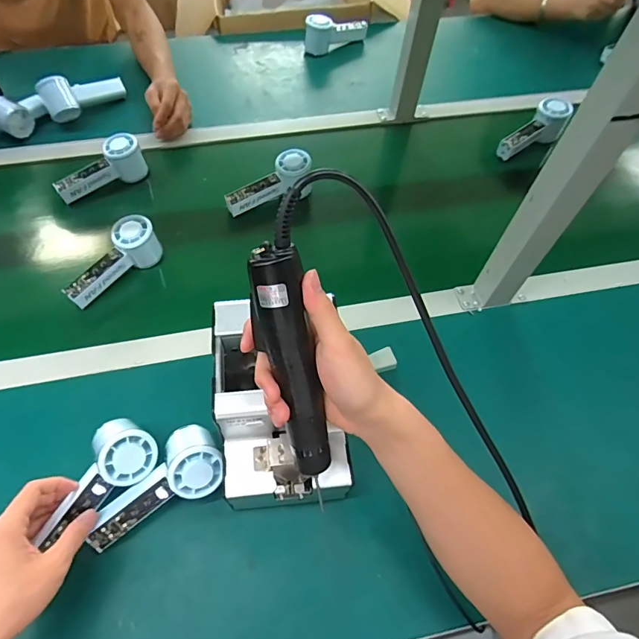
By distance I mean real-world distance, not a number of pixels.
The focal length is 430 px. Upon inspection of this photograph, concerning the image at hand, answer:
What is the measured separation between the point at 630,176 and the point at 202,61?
164.9cm

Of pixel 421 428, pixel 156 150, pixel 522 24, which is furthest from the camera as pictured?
pixel 522 24

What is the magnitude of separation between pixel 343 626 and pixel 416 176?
2.758 feet

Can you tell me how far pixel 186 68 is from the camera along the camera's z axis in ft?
3.022

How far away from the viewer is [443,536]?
1.212ft

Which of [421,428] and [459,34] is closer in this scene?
[421,428]

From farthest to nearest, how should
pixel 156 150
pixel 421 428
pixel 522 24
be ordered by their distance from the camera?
pixel 522 24, pixel 156 150, pixel 421 428

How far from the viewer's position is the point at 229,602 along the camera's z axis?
16.65 inches

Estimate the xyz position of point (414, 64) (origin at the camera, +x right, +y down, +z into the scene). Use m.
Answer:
(0.163, -0.444, 0.771)

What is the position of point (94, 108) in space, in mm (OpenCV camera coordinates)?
(-441, -410, 827)

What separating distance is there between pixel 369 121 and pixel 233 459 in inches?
28.25

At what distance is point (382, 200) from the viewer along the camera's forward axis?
1.015 metres

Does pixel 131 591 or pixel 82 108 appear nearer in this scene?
pixel 131 591

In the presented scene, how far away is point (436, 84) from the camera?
1.083 metres

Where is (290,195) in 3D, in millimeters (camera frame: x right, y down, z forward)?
(-20, -82, 286)

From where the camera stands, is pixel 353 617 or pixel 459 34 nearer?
pixel 353 617

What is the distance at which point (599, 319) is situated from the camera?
56.8 cm

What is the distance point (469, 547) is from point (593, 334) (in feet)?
1.173

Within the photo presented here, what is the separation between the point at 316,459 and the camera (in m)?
0.364

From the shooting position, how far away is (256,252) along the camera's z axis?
30.5cm

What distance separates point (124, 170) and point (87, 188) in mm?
67

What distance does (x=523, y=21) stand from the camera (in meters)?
1.111

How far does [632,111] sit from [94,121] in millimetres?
853
